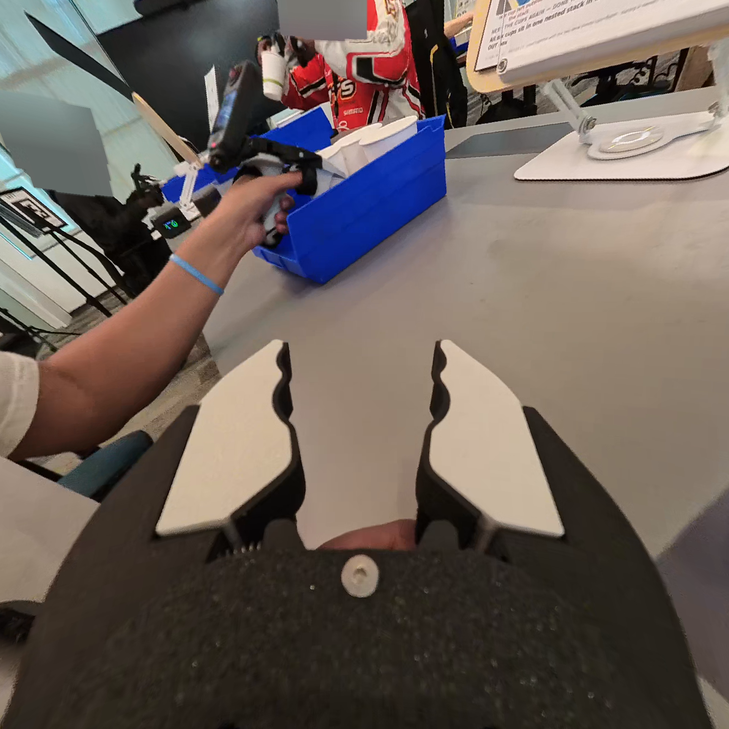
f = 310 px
Question: Let me know the depth of the cups at column 390, row 138. In meters, please. Return JSON.
Answer: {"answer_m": 0.422}

Question: Camera-to-bin at column 366, row 221 range (meters)? Return JSON.
Answer: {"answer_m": 0.424}

Question: Between the grey table at column 513, row 276 and the white stand at column 631, row 150, which is nearer the lens? Return JSON.
Answer: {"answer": "grey table"}

Question: Which sits further from the lens, pixel column 726, row 79 or pixel column 54, row 219? Return JSON.
Answer: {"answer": "pixel column 54, row 219"}

Question: Estimate the camera's range to pixel column 239, row 181. In meters, please. Return JSON.
Answer: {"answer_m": 0.405}

Question: what is distance between the cups at column 390, row 138 and pixel column 239, row 181
In meters, please. Return JSON.
Answer: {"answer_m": 0.215}

Question: please estimate depth for pixel column 251, row 198
In meters, please. Return JSON.
Answer: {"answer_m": 0.388}

Question: How far is the white stand at column 631, row 150 to the bin at column 366, row 221 (meters)? Return JSON.
Answer: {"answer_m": 0.325}

